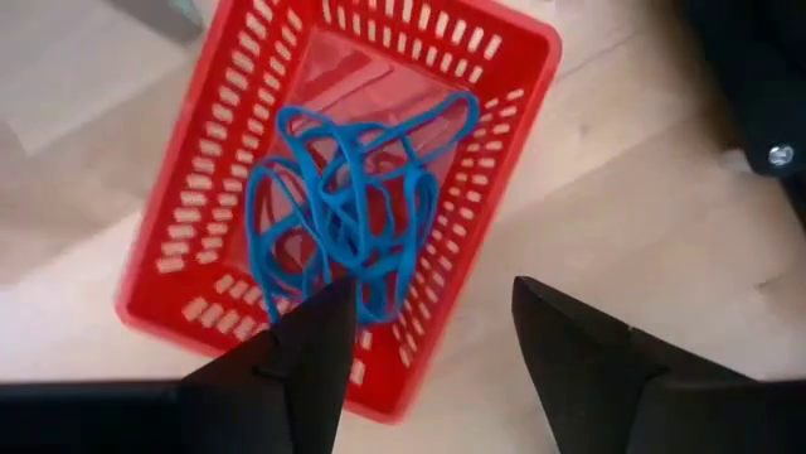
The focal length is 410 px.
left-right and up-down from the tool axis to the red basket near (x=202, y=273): Left 9.8 centimeters, down 2.7 centimeters.
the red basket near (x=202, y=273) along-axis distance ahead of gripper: 6.5 centimeters.
